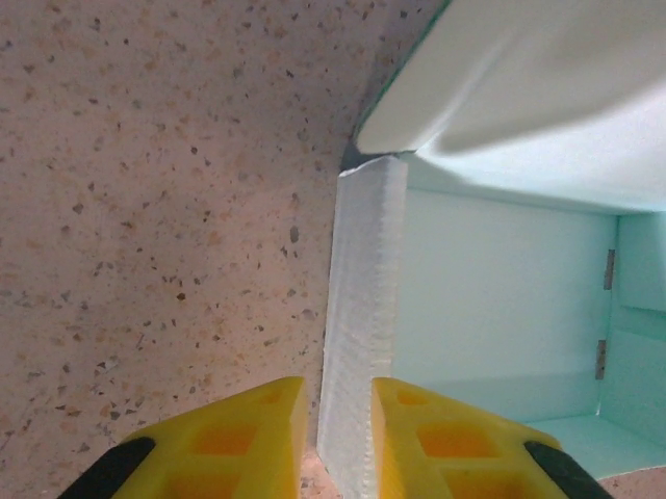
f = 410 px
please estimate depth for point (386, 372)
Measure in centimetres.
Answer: 10.8 cm
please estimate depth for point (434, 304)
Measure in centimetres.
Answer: 16.1 cm
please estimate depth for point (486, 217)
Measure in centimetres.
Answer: 16.9 cm
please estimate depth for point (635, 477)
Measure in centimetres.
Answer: 21.8 cm
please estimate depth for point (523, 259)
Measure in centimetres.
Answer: 17.8 cm
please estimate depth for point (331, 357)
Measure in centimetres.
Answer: 13.7 cm
